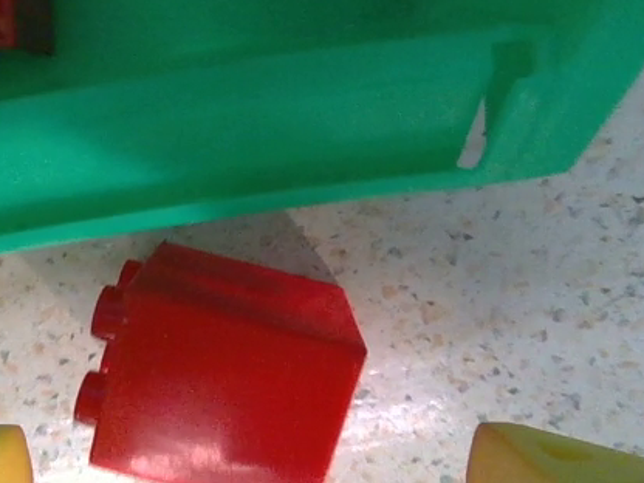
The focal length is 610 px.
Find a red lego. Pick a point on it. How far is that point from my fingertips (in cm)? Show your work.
Where the fingertips would meet: at (248, 457), depth ≈ 9.3 cm
Red lego: at (217, 395), depth ≈ 9.5 cm
Ahead = object depth - fingertip depth = 9.5 - 9.3 = 0.2 cm
Right of the fingertips ≈ -0.5 cm
Down from the fingertips ≈ -0.9 cm
Distance = √(ahead² + right² + down²) = √(0.2² + (-0.5)² + (-0.9)²) = 1.0 cm
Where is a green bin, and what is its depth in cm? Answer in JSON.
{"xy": [315, 54], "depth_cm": 6.8}
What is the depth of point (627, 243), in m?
0.118
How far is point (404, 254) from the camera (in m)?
0.121
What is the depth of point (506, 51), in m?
0.068
